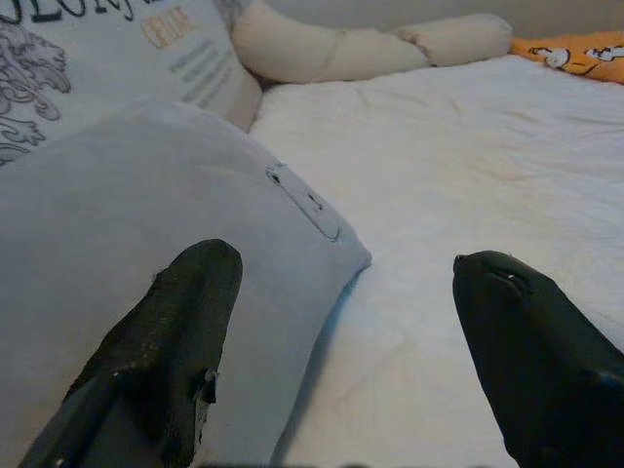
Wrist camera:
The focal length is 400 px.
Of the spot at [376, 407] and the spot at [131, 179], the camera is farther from the spot at [376, 407].
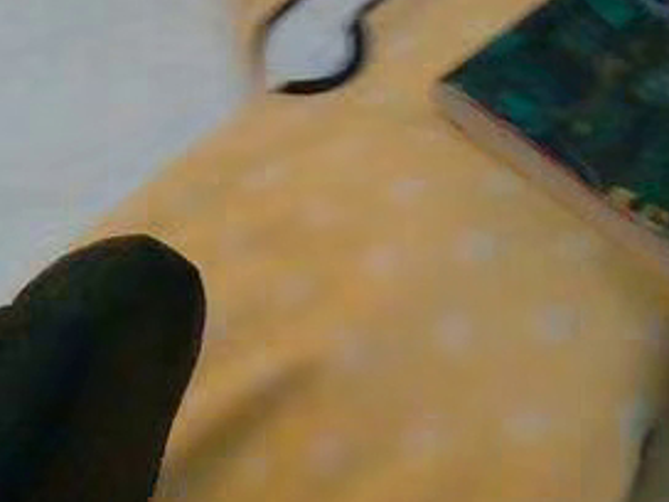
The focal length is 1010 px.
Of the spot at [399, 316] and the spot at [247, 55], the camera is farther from the spot at [247, 55].
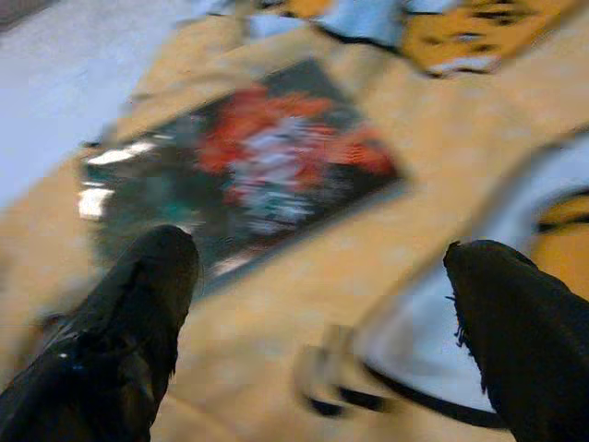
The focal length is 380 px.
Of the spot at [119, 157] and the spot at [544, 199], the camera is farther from the spot at [119, 157].
